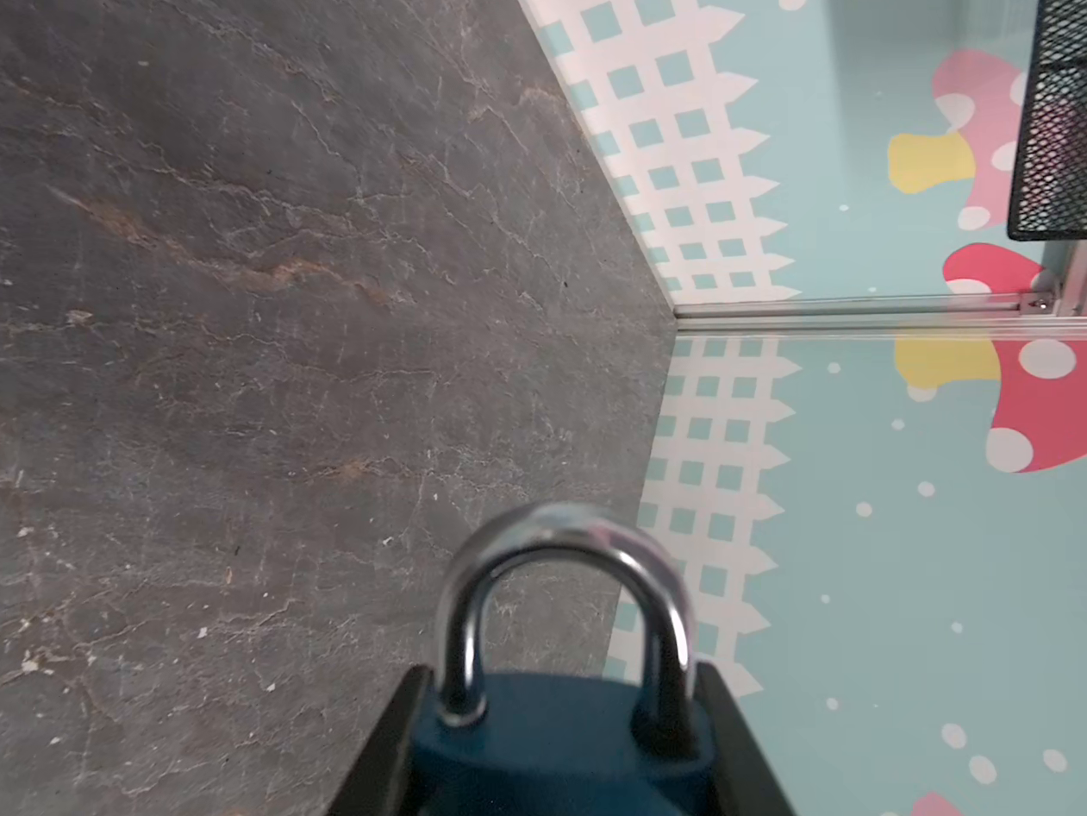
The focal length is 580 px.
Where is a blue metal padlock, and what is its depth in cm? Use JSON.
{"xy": [560, 768], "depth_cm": 6.9}
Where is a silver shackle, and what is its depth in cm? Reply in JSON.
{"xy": [491, 560], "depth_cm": 7.5}
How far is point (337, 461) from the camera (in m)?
0.338
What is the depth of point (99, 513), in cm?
23.8
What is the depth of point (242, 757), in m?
0.293
